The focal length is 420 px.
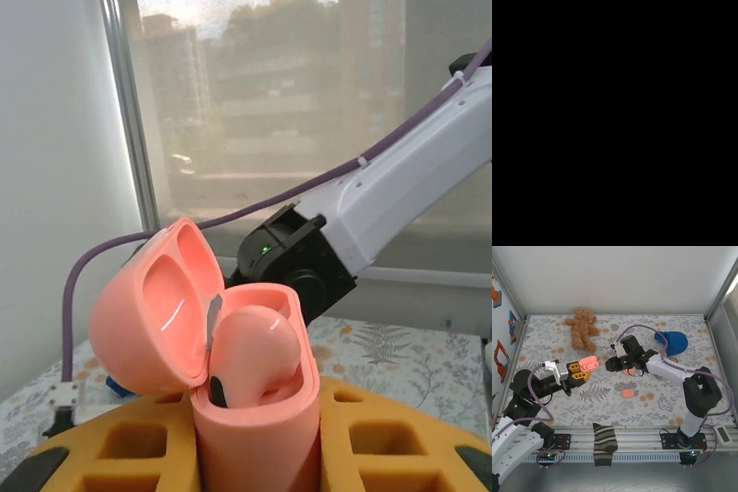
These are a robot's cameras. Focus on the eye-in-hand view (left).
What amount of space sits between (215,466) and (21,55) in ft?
2.78

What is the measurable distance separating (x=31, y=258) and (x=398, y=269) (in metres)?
0.70

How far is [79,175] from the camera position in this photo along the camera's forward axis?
0.85 meters

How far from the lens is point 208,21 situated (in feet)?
2.73

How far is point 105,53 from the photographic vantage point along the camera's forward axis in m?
0.89

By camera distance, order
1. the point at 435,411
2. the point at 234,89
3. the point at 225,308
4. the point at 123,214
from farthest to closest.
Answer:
the point at 123,214 > the point at 234,89 > the point at 435,411 > the point at 225,308

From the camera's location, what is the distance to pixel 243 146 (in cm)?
90.0

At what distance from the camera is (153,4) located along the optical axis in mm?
860

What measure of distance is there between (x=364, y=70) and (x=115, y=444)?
80.1 centimetres

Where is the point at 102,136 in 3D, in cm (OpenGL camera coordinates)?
(-30.6, 23.3, -89.9)

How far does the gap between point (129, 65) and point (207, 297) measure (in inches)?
36.71

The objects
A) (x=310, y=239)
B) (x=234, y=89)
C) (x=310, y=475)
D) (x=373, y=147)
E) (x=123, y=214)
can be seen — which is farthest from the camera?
(x=123, y=214)

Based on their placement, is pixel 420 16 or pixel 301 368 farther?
pixel 420 16

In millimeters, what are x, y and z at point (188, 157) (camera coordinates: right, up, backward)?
(-131, 202, -959)

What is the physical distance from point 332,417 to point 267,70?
0.84m

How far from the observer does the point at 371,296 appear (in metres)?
0.90

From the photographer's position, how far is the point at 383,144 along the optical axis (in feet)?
1.02

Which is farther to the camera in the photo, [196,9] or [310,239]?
[196,9]

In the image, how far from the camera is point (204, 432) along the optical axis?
0.07 metres

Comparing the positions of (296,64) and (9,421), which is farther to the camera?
(296,64)

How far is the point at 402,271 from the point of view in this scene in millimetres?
850

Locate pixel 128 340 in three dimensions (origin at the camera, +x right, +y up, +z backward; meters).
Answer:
(-0.017, -0.013, -0.060)

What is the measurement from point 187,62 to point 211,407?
0.92m
